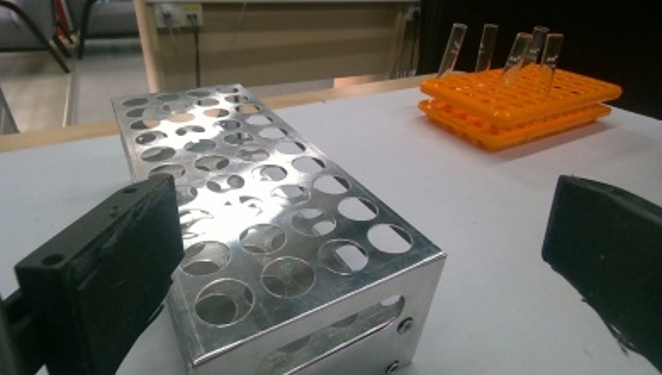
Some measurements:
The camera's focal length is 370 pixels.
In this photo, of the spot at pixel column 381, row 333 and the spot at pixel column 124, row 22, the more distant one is the spot at pixel column 124, row 22.
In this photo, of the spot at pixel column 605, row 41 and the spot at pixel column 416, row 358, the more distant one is the spot at pixel column 605, row 41.
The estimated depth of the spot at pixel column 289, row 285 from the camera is 131 millimeters.
